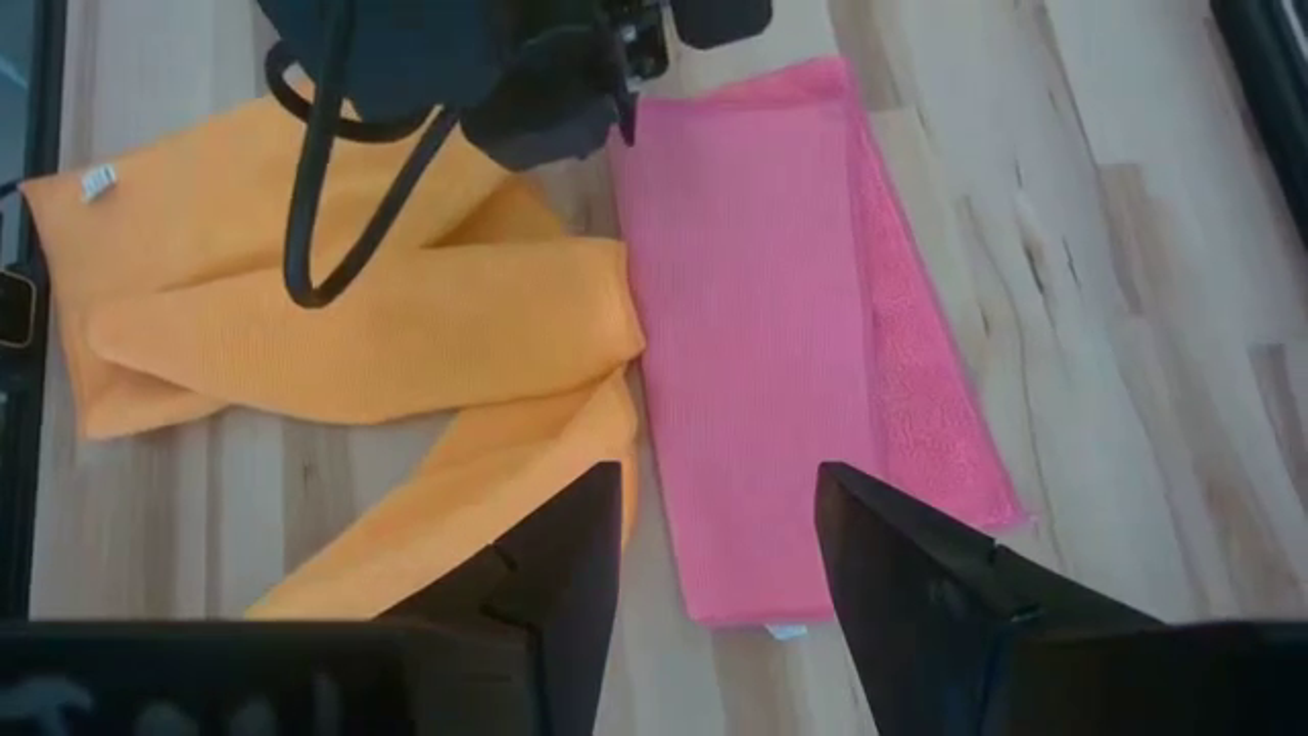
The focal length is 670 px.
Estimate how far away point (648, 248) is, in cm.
38.5
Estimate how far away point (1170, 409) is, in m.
0.351
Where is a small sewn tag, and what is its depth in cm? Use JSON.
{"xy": [103, 176], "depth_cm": 40.3}
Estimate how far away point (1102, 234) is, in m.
0.374
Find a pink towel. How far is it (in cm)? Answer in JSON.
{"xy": [806, 375], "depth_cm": 36.3}
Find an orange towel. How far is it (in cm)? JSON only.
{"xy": [483, 317], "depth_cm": 36.3}
